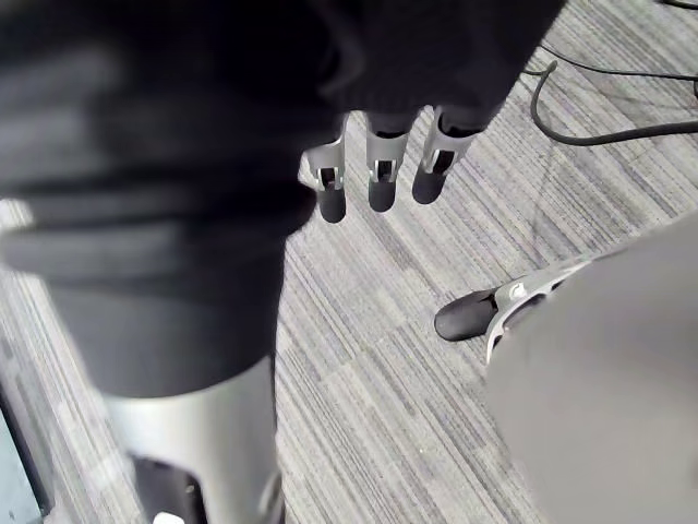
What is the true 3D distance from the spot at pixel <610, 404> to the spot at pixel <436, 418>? about 0.496 meters
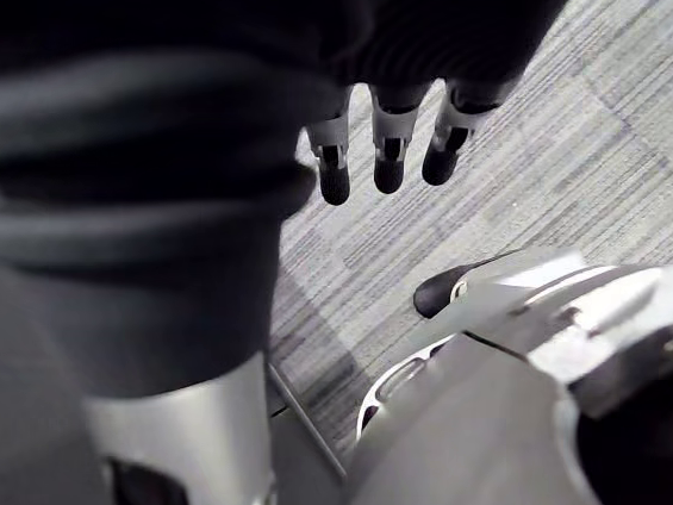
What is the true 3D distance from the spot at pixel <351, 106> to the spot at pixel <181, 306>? about 0.657 meters
